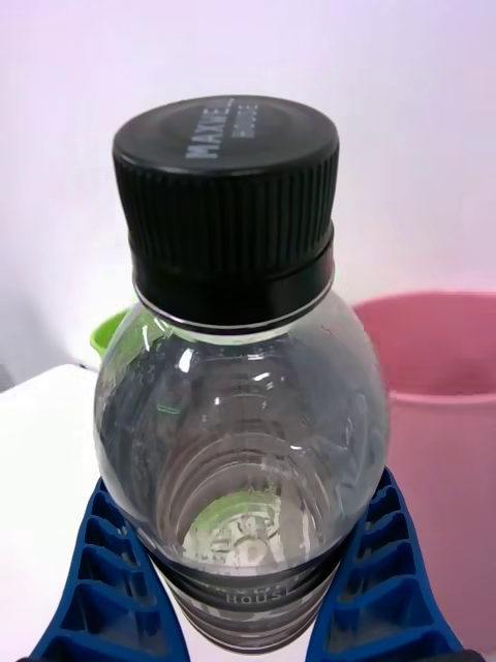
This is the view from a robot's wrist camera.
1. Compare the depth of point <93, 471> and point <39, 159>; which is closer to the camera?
That's point <93, 471>.
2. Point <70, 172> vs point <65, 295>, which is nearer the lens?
Point <70, 172> is closest.
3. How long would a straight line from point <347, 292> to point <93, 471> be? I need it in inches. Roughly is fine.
approx 16 inches
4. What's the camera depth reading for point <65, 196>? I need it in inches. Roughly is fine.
Depth: 25 inches.
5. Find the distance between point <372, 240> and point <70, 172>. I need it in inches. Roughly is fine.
roughly 19 inches
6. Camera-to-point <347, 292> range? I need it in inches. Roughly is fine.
16 inches from the camera.
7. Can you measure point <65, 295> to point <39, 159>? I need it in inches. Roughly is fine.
I'd say 10 inches.
